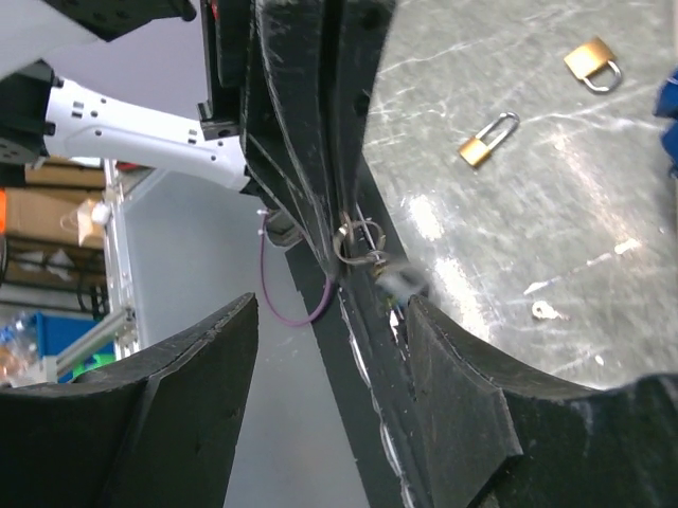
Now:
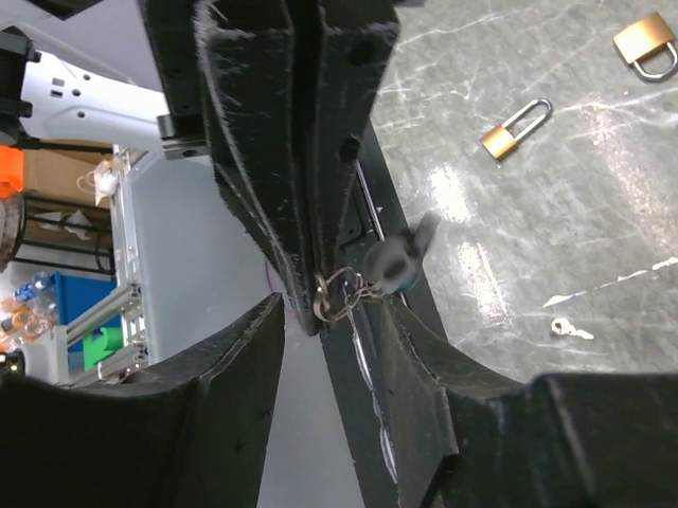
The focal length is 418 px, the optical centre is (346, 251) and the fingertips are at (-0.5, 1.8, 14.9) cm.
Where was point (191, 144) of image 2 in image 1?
[225, 124]
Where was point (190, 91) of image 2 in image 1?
[236, 64]
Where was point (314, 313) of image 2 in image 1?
[336, 254]
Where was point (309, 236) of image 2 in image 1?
[333, 181]
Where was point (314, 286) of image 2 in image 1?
[337, 226]
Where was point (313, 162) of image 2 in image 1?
[334, 113]
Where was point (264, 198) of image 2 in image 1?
[298, 145]
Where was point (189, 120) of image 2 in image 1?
[228, 98]
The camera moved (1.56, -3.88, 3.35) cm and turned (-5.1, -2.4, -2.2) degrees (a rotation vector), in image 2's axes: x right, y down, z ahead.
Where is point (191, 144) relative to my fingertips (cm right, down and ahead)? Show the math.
In image 1: (225, 124)
Lens distortion: small
With the camera's turn undone = (225, 124) rotated by (5.1, 2.4, 2.2) degrees = (246, 79)
Disparity in y = 79 − 144 = -65 px
Pixels from centre = 79 − 251 = -172 px
Depth = (focal length × move down − pixels from centre × move ahead) / disparity = (418 × (-3.88) − (-172) × 3.35) / (-65) = (-1621.84 − (-576.2)) / (-65) = -1045.64 / (-65) = 16.1 cm
Right of the camera = (x − centre x) × depth / focal length = (191 − 346) × 16.1 / 418 = -6.0 cm
Down from the camera = (y − centre y) × depth / focal length = (144 − 251) × 16.1 / 418 = -4.1 cm
Offset = (right, down, depth) − fingertips = (-6.0, -4.1, 16.1) − (-0.5, 1.8, 14.9) = (-5.5, -5.9, 1.2) cm
Between the fingers? no
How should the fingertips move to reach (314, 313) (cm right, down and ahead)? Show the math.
In image 1: (336, 254)
Lens distortion: small
With the camera's turn undone = (336, 254) rotated by (5.1, 2.4, 2.2) degrees = (354, 217)
Disparity in y = 217 − 313 = -96 px
Pixels from centre = 217 − 251 = -34 px
Depth = (focal length × move down − pixels from centre × move ahead) / disparity = (418 × (-3.88) − (-34) × 3.35) / (-96) = (-1621.84 − (-113.9)) / (-96) = -1507.94 / (-96) = 15.7 cm
Right of the camera = (x − centre x) × depth / focal length = (314 − 346) × 15.7 / 418 = -1.2 cm
Down from the camera = (y − centre y) × depth / focal length = (313 − 251) × 15.7 / 418 = 2.3 cm
Offset = (right, down, depth) − fingertips = (-1.2, 2.3, 15.7) − (-0.5, 1.8, 14.9) = (-0.7, 0.5, 0.8) cm
Between the fingers? yes
